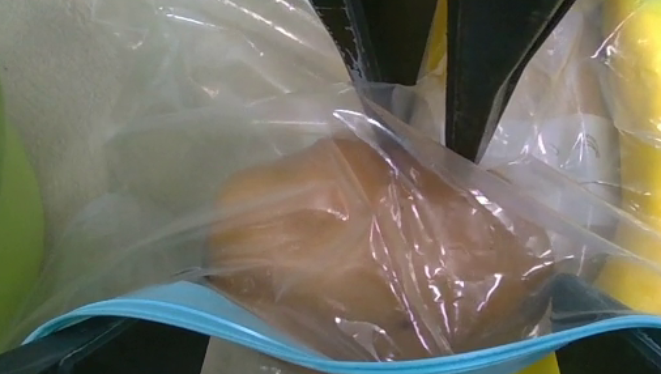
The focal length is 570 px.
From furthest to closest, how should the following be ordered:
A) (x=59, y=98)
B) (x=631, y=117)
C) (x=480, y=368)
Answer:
(x=59, y=98) > (x=631, y=117) > (x=480, y=368)

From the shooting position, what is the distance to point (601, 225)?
16.3 cm

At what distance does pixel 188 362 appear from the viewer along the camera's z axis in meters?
0.135

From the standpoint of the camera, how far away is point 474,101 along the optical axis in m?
0.103

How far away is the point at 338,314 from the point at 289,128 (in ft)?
0.222

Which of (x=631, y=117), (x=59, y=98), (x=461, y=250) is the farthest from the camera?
(x=59, y=98)

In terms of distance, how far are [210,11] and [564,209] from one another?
0.138 metres

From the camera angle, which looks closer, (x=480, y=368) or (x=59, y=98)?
(x=480, y=368)

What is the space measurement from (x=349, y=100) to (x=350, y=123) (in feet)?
0.033

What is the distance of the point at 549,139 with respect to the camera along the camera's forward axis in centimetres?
17.7

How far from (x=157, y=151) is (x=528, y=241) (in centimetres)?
12.0

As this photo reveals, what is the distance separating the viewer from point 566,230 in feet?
0.524

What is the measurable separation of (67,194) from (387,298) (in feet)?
0.353

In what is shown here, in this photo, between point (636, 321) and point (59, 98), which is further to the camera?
point (59, 98)

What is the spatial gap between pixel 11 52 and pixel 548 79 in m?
0.179

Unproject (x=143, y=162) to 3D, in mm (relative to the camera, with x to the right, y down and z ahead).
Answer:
(-59, -8, 190)

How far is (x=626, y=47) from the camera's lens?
0.175 m

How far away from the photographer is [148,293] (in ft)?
0.418

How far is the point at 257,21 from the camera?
0.203m

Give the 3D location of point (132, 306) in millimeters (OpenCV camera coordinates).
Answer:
(-37, 23, 112)

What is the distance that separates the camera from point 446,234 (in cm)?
14.8

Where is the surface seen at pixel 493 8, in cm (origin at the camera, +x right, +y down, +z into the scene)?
(2.3, -2.6, 7.9)
